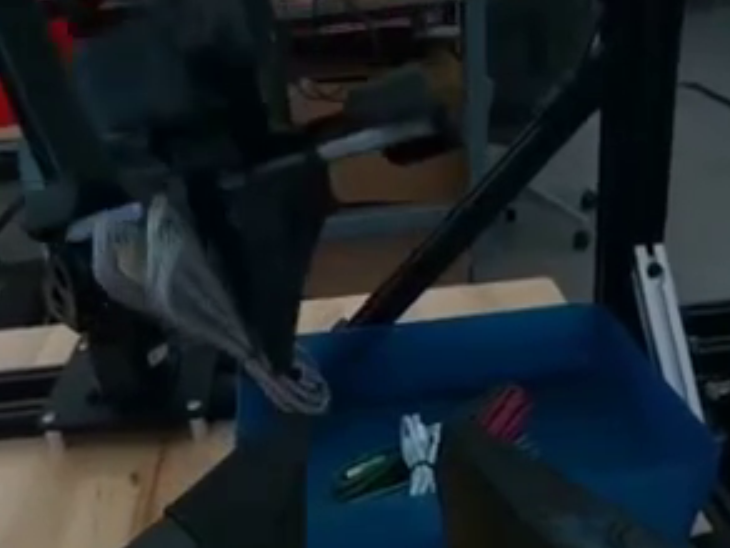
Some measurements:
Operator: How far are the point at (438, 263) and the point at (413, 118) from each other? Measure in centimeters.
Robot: 25.6
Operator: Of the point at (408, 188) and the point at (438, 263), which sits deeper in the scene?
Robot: point at (408, 188)
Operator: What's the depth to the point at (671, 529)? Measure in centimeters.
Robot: 42.8
